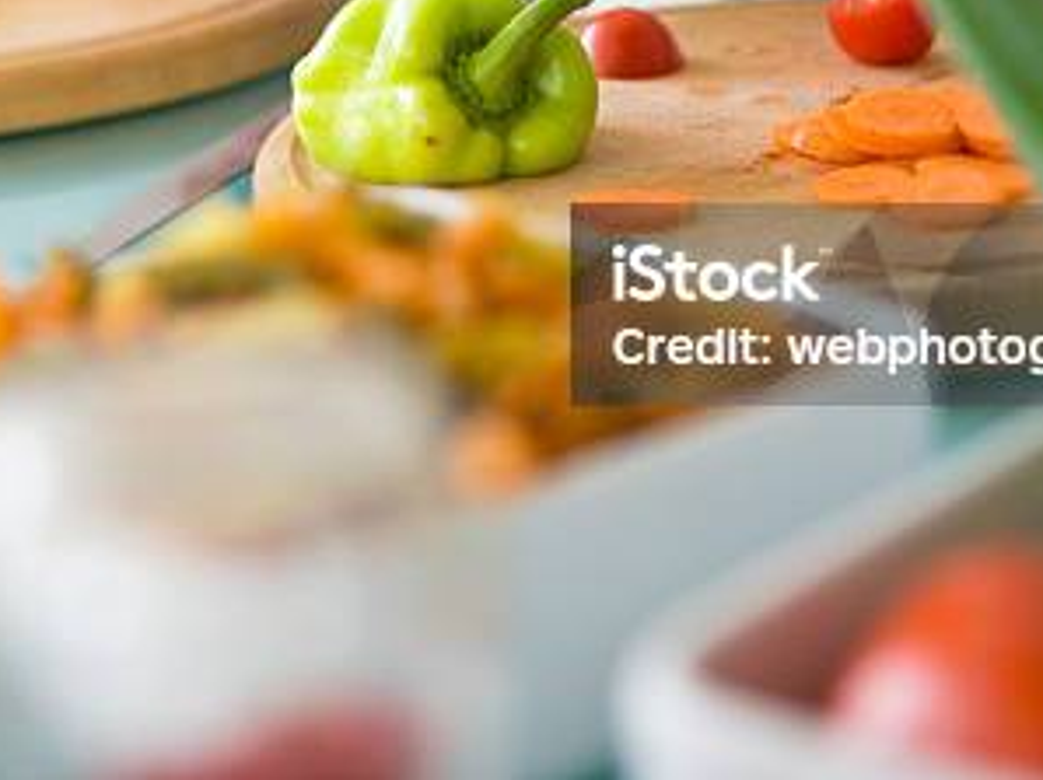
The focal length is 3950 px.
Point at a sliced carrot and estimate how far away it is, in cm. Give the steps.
Location: (897, 124)
Opposite edges: (827, 117), (957, 127)
Size in pixels = √((957 − 827)² + (127 − 117)²) = 130 px
Actual size ≈ 3.8 cm
Distance from the camera = focal length × actual size ÷ size in pixels = 3950 × 3.8 ÷ 130 = 115.5 cm
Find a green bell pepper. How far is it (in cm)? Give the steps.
Location: (449, 82)
Opposite edges: (295, 99), (593, 68)
Size in pixels = √((593 − 295)² + (99 − 68)²) = 300 px
Actual size ≈ 9.1 cm
Distance from the camera = focal length × actual size ÷ size in pixels = 3950 × 9.1 ÷ 300 = 119.8 cm
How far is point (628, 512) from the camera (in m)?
0.802
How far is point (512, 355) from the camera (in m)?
0.808
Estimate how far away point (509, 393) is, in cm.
80.3
